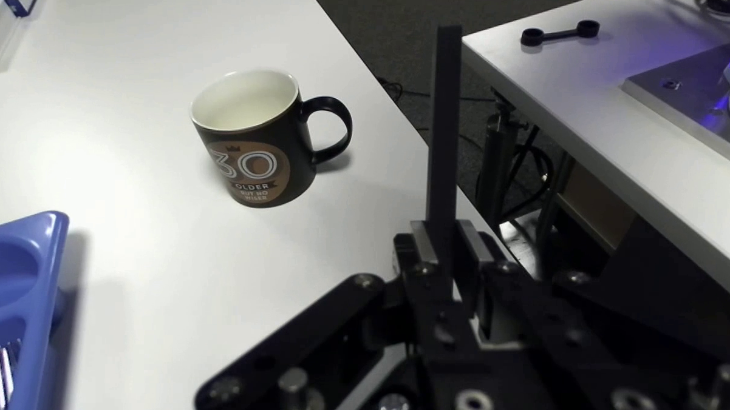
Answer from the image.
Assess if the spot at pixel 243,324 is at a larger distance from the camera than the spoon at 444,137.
yes

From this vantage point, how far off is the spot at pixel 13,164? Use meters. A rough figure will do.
0.46 m

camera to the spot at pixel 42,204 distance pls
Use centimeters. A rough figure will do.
41 cm

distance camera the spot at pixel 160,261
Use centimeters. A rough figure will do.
34 cm

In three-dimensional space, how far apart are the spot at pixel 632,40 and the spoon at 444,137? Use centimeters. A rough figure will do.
42 cm

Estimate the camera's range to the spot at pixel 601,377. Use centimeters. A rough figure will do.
8 cm

